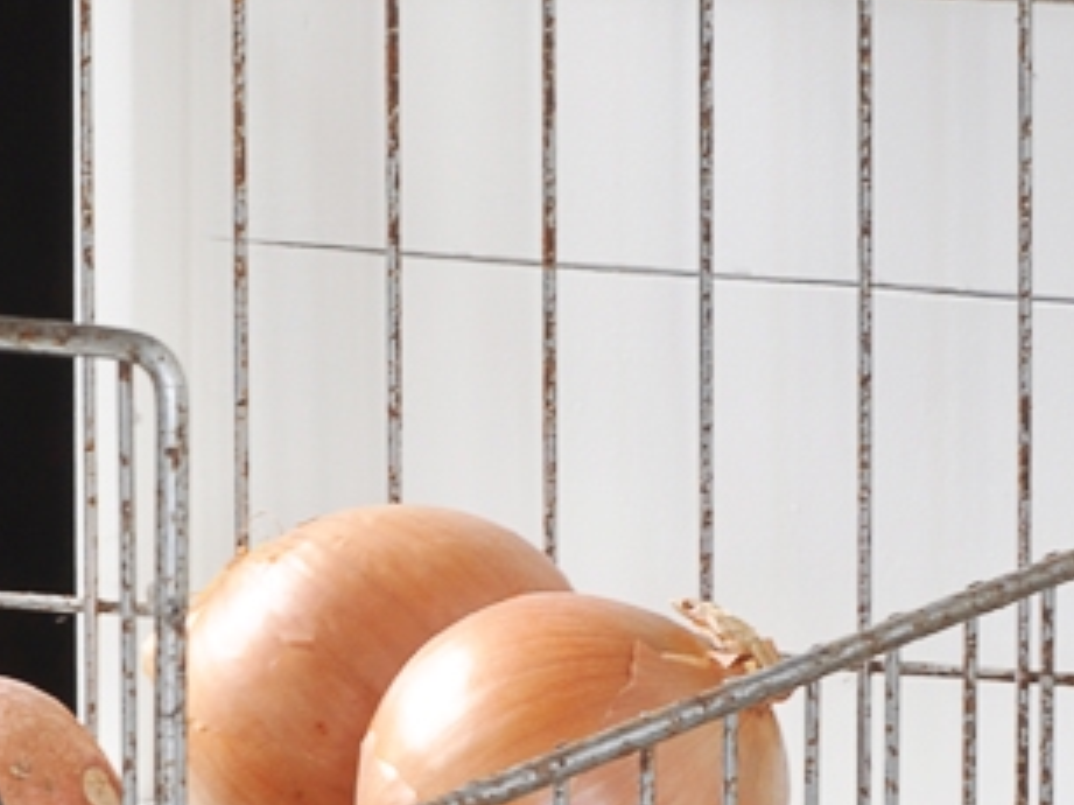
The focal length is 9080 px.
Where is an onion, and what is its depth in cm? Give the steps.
Position in the image: (526, 719)
Edges: (358, 789), (788, 775)
Span in pixels = sqrt((788 - 358)^2 + (789 - 775)^2) = 430 px
Actual span ≈ 9.0 cm
Distance = focal length * actual span / span in pixels = 9080 * 9.0 / 430 = 190.0 cm
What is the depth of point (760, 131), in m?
2.11
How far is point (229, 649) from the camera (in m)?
1.98
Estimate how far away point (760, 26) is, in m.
2.10
